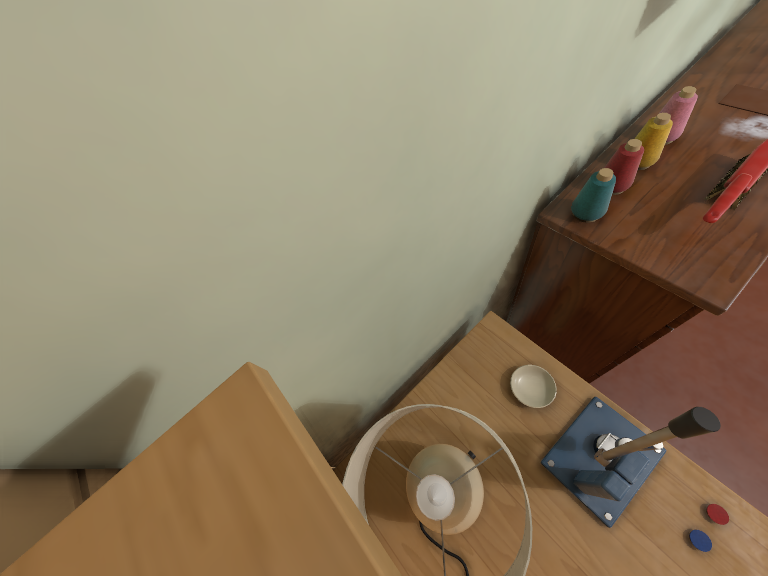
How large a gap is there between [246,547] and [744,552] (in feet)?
2.91

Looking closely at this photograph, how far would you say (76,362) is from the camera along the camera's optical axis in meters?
0.24

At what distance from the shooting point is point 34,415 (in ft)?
0.79

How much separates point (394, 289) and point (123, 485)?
393 mm

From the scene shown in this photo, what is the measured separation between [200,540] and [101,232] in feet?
0.62

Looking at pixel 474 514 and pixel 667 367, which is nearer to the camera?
pixel 474 514

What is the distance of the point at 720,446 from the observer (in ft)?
3.99

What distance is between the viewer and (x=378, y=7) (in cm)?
23.3

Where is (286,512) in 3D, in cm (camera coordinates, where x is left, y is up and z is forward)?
(4.4, -10.2, 14.1)

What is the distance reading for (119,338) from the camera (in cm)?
25.0

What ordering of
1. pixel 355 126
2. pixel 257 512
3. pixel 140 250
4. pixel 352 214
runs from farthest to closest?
pixel 352 214, pixel 355 126, pixel 140 250, pixel 257 512

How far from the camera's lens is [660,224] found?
25.67 inches

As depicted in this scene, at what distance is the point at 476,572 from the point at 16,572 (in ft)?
2.36

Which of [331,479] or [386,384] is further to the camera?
[386,384]

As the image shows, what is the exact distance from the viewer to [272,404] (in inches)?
6.58

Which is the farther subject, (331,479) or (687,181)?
(687,181)

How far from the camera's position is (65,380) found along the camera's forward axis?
24.1cm

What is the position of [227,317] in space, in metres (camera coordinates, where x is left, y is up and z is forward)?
(0.157, -0.030, 0.311)

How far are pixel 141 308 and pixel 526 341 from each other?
0.80m

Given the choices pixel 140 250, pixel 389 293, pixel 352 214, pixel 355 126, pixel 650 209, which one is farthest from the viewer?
pixel 650 209

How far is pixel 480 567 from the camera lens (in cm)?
61.4

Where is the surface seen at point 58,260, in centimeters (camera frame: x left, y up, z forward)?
(20.4, 1.7, 19.4)

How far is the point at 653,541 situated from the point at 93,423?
0.90m
